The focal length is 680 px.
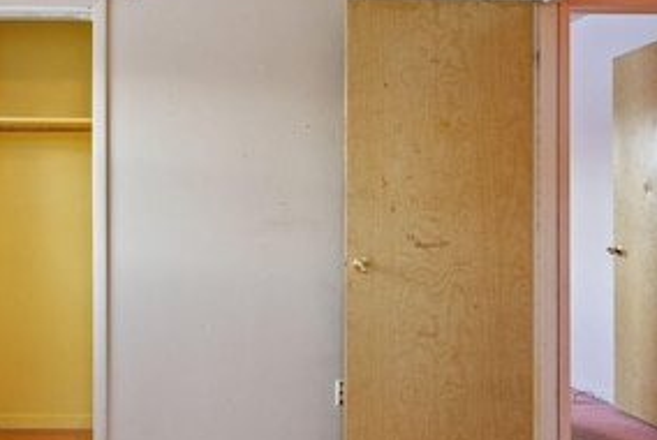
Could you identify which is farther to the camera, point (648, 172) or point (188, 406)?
point (648, 172)

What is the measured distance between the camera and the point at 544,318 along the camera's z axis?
304 centimetres

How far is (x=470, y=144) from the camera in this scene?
2.94 meters

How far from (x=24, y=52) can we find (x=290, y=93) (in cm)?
149

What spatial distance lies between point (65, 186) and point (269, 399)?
1537mm

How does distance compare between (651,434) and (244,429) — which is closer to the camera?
(244,429)

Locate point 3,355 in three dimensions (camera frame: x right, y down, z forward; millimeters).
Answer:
(-1689, 706, 3275)

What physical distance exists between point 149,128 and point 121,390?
1.11 meters

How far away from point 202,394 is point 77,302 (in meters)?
1.01

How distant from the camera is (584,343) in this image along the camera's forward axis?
15.4 feet

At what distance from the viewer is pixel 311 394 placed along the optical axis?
2.92m

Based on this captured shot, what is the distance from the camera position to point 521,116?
118 inches

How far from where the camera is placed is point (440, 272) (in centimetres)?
290

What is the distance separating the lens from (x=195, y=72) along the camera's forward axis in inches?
111

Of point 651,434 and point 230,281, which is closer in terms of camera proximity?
point 230,281

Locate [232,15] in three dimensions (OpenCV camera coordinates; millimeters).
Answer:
(-417, -854, 2870)

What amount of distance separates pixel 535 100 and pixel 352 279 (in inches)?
40.8

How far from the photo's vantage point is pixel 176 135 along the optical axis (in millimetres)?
2809

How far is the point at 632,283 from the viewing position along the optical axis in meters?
4.12

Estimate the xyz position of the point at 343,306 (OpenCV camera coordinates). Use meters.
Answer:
(0.04, 0.36, 2.89)

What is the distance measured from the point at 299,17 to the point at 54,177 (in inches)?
58.8
